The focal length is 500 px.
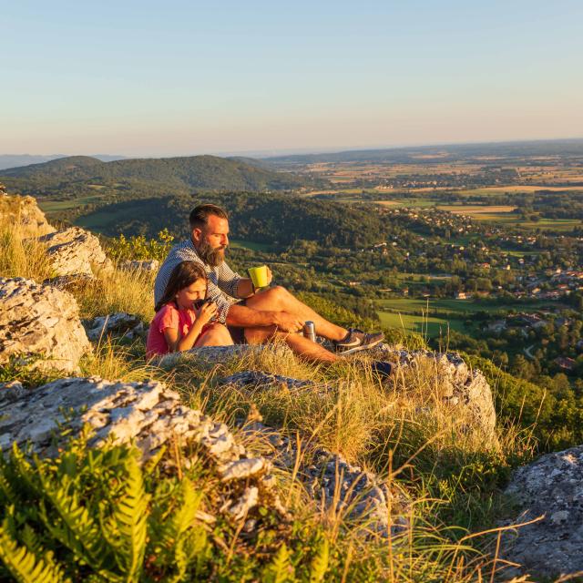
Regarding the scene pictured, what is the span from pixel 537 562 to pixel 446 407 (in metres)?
1.70

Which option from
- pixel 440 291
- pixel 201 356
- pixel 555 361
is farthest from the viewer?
pixel 440 291

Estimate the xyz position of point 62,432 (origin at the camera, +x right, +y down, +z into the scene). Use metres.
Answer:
(-0.73, 0.45, 1.61)

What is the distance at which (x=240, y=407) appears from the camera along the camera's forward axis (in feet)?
10.2

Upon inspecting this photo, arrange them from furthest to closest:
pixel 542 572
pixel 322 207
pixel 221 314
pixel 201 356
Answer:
pixel 322 207
pixel 221 314
pixel 201 356
pixel 542 572

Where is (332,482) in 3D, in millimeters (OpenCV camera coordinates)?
(213, 981, 2580)

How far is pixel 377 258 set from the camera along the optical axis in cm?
6088

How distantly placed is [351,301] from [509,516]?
30.2 metres

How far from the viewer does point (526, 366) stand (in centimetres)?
1634

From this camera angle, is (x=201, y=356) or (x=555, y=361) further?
(x=555, y=361)

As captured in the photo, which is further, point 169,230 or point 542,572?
point 169,230

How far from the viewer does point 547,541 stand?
2.72m

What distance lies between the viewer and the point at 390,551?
170 centimetres

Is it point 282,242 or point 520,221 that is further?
point 520,221

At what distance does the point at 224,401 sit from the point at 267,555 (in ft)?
5.74

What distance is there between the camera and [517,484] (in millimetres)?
3279

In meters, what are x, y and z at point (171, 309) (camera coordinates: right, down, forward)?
(-1.11, 0.17, 4.66)

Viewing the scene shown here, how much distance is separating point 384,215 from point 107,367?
258ft

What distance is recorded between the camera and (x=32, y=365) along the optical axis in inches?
103

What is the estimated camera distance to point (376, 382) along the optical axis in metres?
4.54

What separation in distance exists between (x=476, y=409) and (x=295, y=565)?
3516 millimetres

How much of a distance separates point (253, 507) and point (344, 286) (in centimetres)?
4386

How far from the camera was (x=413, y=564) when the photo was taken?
6.24ft
